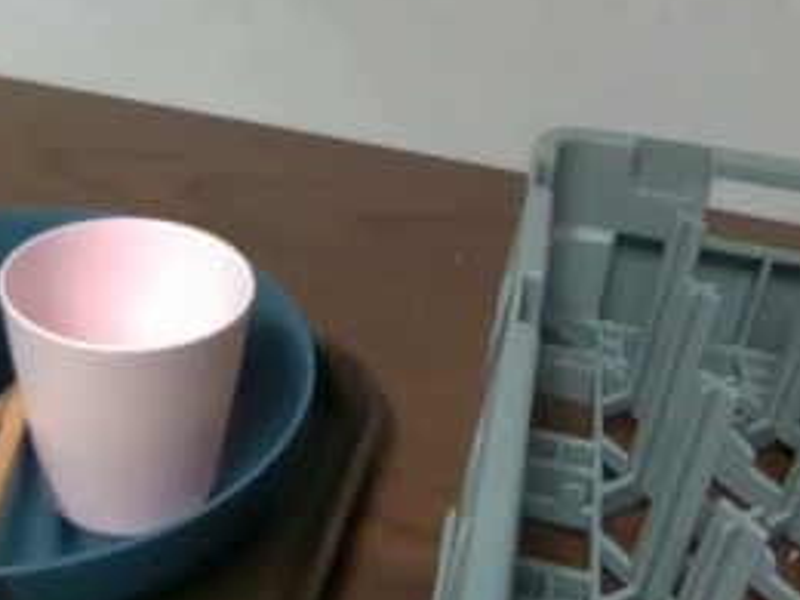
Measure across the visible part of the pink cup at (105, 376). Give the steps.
Actual size ≈ 6.2 cm
Opposite edges: (16, 376), (235, 376)
Size in pixels = 235 - 16 = 219 px
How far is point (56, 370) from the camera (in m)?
0.273
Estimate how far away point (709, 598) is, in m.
0.233
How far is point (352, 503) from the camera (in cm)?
35.0
